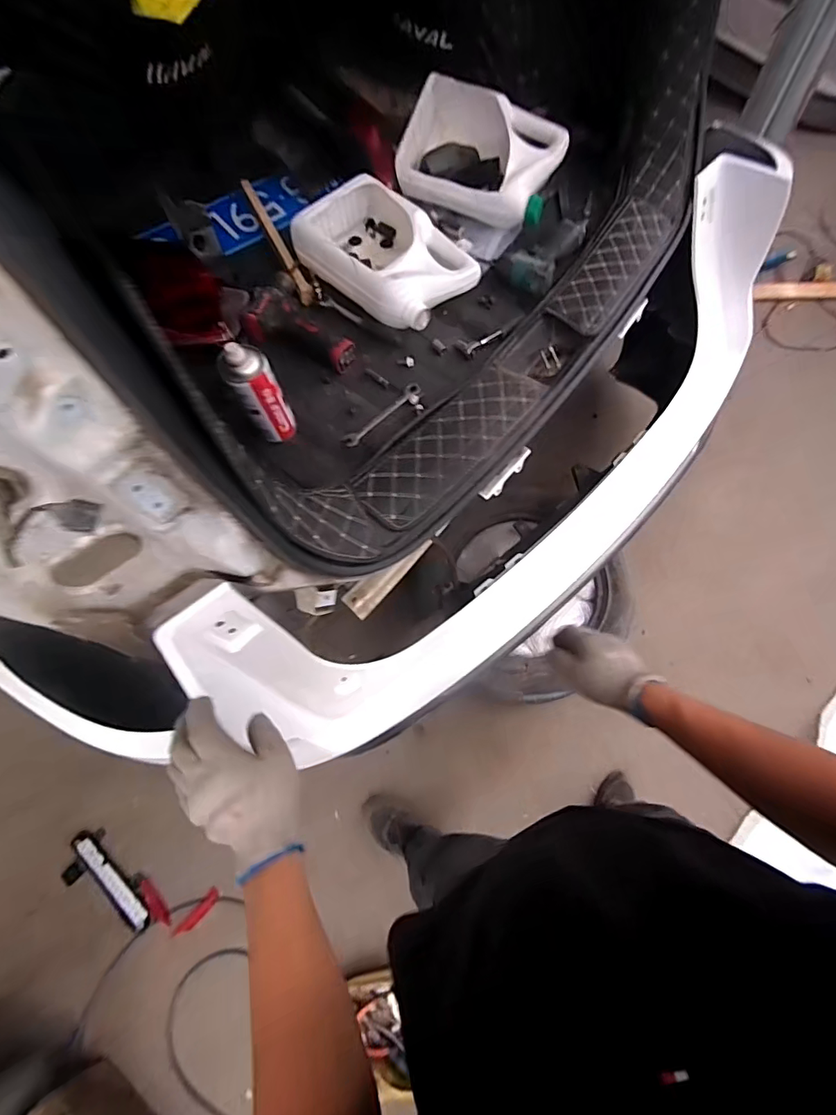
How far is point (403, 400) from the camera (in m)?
0.812
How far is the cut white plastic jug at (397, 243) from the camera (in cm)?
87.6
